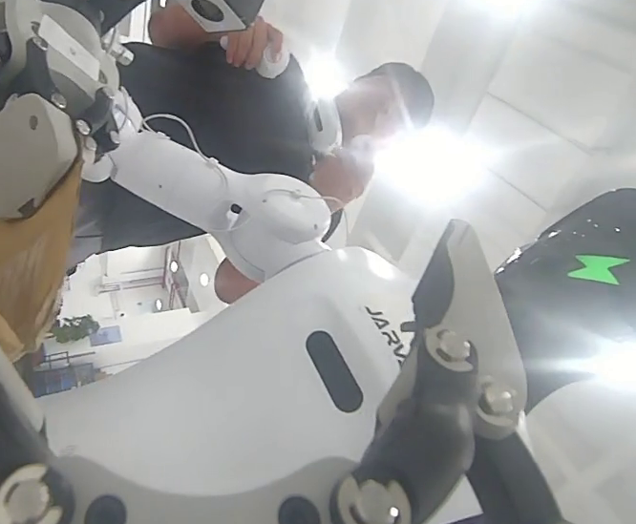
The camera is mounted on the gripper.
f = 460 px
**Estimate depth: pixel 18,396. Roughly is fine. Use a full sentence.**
The range from the camera to pixel 18,396 is 7 centimeters.

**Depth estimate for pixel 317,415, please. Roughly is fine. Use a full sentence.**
Looking through the camera, pixel 317,415 is about 38 centimeters away.

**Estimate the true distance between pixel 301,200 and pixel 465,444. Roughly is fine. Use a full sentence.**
The segment joining pixel 301,200 and pixel 465,444 has a length of 52 centimeters.

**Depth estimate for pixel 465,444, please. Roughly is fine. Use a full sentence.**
From the viewpoint of this photo, pixel 465,444 is 8 centimeters away.

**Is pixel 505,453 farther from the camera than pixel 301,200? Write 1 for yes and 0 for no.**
0

